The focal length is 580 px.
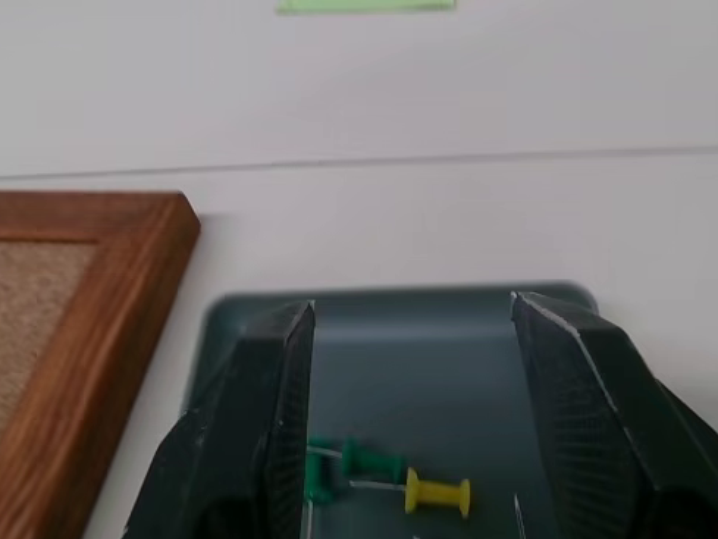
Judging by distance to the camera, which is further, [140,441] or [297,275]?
[297,275]

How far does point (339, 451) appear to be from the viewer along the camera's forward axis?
135 mm

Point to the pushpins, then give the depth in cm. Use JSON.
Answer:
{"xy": [410, 491], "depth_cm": 12.6}

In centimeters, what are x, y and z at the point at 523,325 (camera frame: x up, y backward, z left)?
(-1.0, -10.1, -2.9)

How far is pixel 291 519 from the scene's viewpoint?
0.07 metres

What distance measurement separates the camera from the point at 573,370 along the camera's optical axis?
74 millimetres

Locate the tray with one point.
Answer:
(395, 344)

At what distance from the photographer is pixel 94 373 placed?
0.453ft

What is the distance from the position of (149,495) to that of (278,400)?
17 mm

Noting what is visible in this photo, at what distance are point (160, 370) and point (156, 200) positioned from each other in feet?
0.17

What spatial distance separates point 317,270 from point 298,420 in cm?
9.1

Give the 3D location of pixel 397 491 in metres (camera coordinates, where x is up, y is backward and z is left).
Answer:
(-0.050, -0.130, -0.009)

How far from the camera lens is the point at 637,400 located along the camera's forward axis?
65 mm

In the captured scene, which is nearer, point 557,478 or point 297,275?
point 557,478

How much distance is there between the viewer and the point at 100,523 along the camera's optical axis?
5.19 inches

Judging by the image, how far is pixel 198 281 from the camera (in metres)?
0.17

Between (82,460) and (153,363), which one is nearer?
(82,460)

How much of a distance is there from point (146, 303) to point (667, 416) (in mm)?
127

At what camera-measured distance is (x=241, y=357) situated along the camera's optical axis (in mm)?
74
